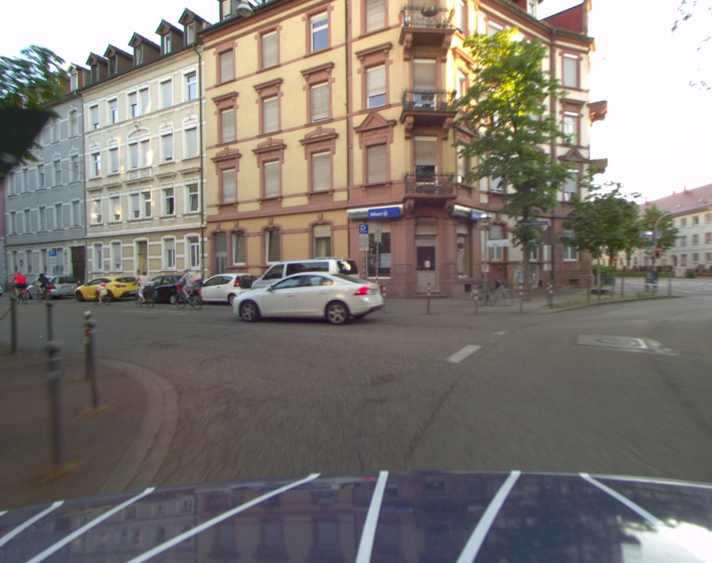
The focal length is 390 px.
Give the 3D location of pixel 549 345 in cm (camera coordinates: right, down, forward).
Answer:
(407, 133, 786)

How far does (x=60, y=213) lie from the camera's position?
3406 cm

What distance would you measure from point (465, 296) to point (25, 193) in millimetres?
39283

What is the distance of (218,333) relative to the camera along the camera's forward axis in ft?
34.2

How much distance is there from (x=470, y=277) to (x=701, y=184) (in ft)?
232

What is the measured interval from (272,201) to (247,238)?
9.01ft

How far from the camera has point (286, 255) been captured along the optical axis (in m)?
21.7

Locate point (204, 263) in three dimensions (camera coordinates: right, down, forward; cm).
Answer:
(-930, -113, 2500)

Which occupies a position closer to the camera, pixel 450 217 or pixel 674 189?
pixel 450 217

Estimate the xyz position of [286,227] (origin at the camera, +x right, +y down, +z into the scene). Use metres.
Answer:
(-3.71, -2.92, 21.57)

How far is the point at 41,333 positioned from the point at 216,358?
8.67 feet

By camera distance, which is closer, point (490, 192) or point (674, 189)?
point (490, 192)

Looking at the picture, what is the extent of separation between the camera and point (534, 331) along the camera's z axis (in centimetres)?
966

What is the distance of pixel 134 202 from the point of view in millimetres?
28831

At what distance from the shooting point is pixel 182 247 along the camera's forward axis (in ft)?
85.7

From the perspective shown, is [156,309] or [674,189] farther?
[674,189]

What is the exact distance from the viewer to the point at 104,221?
3052cm

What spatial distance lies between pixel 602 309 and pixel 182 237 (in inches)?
949

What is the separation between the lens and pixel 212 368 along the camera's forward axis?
6924 millimetres

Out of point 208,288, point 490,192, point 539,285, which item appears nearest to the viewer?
point 208,288

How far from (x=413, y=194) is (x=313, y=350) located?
11225 mm

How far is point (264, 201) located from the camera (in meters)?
22.2

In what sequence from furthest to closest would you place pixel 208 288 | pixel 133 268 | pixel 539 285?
pixel 133 268 > pixel 539 285 > pixel 208 288
